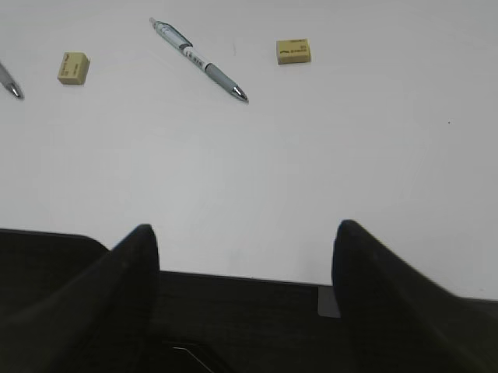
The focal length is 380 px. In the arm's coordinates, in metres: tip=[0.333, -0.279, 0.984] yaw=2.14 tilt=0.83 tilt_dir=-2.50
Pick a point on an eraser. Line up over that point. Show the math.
Eraser: at (73, 70)
Going straight down, the gripper lands at: (270, 324)
Offset right in the picture ≈ -0.185 m
Offset up in the picture ≈ 0.225 m
Picture right, in the arm's axes = (cos(yaw), sin(yaw)) = (cos(2.14), sin(2.14)) = (-0.539, 0.842)
Picture up, in the arm's axes = (-sin(yaw), cos(yaw)) = (-0.842, -0.539)
Move = offset right × picture right + offset up × picture up = -0.185 × (-0.539, 0.842) + 0.225 × (-0.842, -0.539) = (-0.090, -0.277) m
Target = tip + move = (0.333, -0.279) + (-0.090, -0.277) = (0.243, -0.556) m
Distance to move = √((-0.090)² + (-0.277)²) = 0.291 m
Lined up before the move (within 0.02 m)? 0.291 ≥ 0.02, so no
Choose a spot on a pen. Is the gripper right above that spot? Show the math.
Pen: at (168, 33)
Going straight down, the gripper lands at: (270, 324)
Offset right in the picture ≈ -0.093 m
Offset up in the picture ≈ 0.272 m
Picture right, in the arm's axes = (cos(yaw), sin(yaw)) = (cos(2.14), sin(2.14)) = (-0.539, 0.842)
Picture up, in the arm's axes = (-sin(yaw), cos(yaw)) = (-0.842, -0.539)
Move = offset right × picture right + offset up × picture up = -0.093 × (-0.539, 0.842) + 0.272 × (-0.842, -0.539) = (-0.179, -0.225) m
Target = tip + move = (0.333, -0.279) + (-0.179, -0.225) = (0.154, -0.504) m
Distance to move = √((-0.179)² + (-0.225)²) = 0.288 m
Lined up (within 0.02 m)? 0.288 ≥ 0.02, so no
